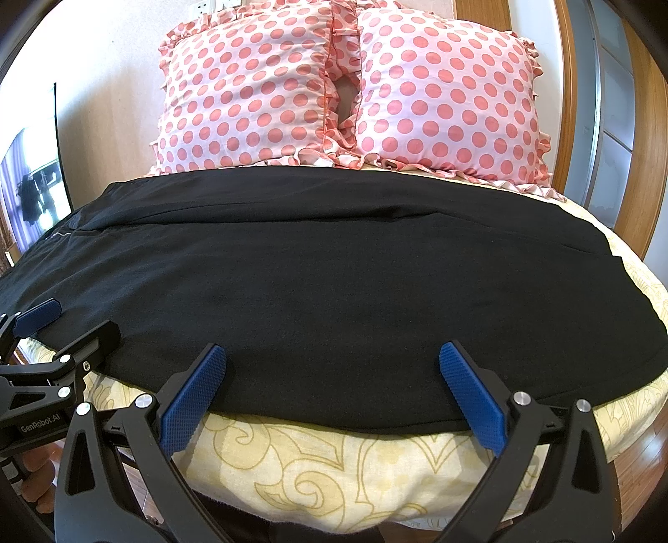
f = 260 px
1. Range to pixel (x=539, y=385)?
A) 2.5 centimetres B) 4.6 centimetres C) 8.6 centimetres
C)
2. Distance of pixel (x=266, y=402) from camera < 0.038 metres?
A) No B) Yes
A)
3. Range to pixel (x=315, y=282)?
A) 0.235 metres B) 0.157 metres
B)
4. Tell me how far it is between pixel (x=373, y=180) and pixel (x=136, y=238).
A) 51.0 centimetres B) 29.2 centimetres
B)
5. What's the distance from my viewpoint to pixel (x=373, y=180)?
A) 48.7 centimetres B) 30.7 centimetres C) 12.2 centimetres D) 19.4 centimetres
B)
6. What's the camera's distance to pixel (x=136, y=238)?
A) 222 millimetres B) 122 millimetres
A)
